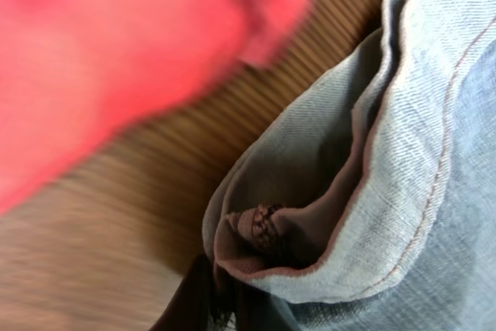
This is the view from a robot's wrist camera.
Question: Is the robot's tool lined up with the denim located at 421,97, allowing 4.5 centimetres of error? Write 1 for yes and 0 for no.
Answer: 0

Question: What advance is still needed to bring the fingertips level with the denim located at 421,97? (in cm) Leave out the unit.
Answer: 3.9

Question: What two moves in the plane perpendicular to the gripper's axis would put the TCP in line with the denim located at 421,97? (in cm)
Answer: 7.2 to the right, then 4.4 up

